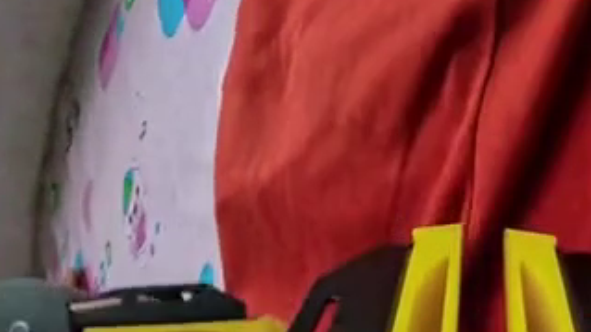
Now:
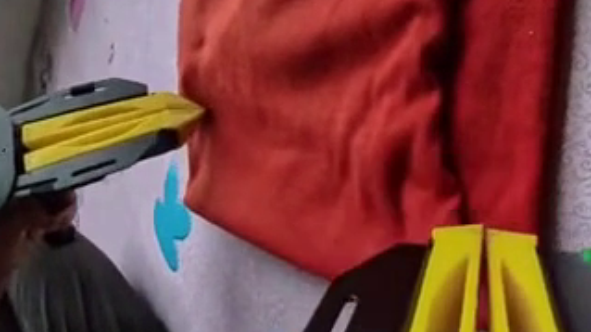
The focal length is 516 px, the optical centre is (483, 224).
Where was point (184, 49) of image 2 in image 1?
[221, 178]
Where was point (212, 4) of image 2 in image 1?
[252, 142]
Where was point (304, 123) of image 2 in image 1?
hidden
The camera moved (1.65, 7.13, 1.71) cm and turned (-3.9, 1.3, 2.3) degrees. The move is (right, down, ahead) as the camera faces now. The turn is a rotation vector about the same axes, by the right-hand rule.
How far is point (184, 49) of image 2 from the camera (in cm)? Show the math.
In image 1: (221, 178)
Lens distortion: too large to triangulate
Depth by eye ≈ 29.3 cm
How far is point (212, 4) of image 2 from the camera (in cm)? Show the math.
In image 1: (252, 142)
Lens distortion: too large to triangulate
Depth by eye ≈ 27.2 cm
